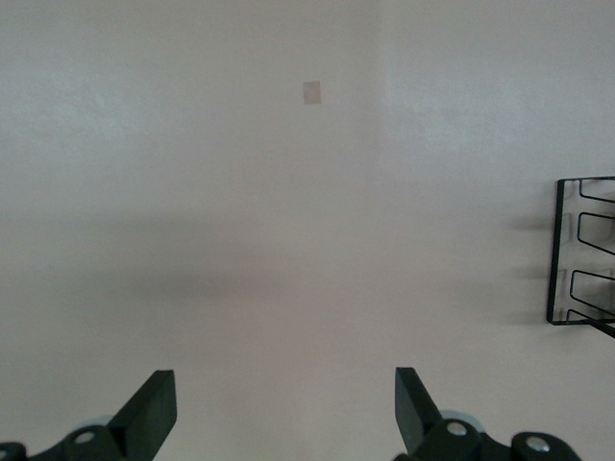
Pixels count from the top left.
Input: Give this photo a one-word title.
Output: Gripper
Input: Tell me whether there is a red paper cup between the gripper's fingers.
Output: No, there is no cup between the gripper's fingers.
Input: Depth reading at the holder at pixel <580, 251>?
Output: approx. 56.1 centimetres
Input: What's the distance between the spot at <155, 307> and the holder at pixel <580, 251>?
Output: approx. 65.9 centimetres
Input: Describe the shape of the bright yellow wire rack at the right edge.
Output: The wire rack at the right edge is black, not yellow, and has a roughly rectangular frame with bent wires inside.
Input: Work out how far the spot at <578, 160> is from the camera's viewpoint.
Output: approx. 53.5 centimetres
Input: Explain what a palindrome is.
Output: A palindrome is a word or phrase that reads the same forwards and backwards, such as "level".
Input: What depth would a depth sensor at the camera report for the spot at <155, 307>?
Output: approx. 57.8 centimetres
